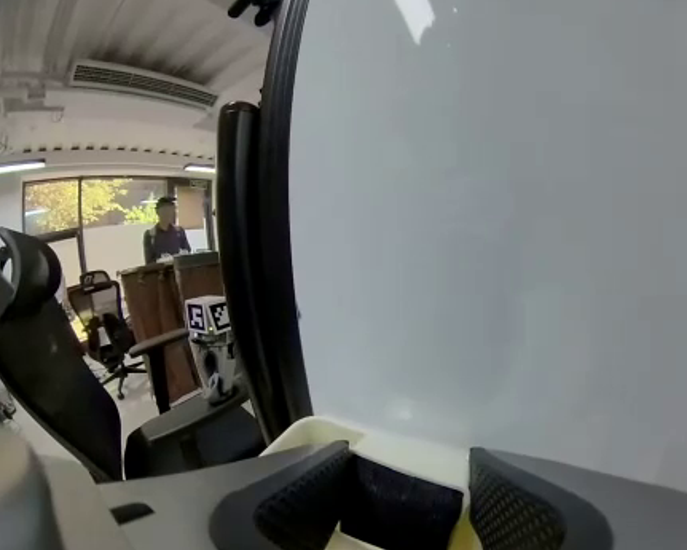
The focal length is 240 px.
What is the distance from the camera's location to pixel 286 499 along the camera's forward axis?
0.057 m

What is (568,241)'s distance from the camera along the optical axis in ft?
0.185

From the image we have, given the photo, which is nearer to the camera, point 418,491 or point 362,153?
point 418,491

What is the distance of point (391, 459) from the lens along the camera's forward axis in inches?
3.12

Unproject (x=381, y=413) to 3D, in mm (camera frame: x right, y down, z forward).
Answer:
(15, 62, 96)

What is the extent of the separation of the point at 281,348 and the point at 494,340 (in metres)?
0.101

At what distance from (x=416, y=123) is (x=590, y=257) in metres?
0.079

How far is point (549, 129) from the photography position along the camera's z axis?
0.189 feet

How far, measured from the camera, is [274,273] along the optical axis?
11.9 cm

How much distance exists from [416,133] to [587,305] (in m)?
0.088

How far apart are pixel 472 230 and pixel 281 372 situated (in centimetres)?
11.4

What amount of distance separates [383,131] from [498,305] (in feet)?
0.258

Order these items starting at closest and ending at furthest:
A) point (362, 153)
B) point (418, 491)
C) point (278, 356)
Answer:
point (418, 491)
point (362, 153)
point (278, 356)

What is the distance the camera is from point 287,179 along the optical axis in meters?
0.110

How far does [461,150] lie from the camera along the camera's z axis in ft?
0.248

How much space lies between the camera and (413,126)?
8.7 centimetres

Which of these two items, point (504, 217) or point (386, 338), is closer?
point (504, 217)

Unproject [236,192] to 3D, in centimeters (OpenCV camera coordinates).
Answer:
(-5.2, -4.0, 11.9)

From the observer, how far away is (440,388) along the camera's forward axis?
0.083 meters

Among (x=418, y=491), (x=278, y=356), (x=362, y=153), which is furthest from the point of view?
(x=278, y=356)

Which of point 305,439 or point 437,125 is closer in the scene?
point 437,125

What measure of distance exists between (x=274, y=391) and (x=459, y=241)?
12.8cm

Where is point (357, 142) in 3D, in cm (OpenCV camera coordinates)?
(0.4, -5.0, 9.0)
